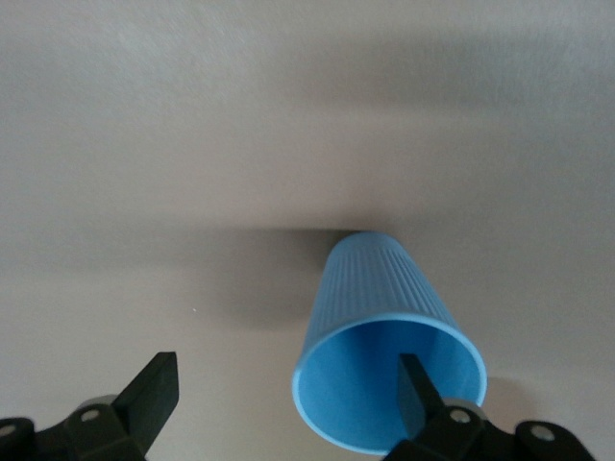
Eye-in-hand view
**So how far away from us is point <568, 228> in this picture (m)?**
0.241 metres

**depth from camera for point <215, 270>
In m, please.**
0.258 metres

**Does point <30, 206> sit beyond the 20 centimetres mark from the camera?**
Yes

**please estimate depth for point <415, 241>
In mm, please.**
247 millimetres

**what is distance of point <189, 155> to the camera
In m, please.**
0.225 metres

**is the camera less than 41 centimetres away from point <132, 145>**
Yes

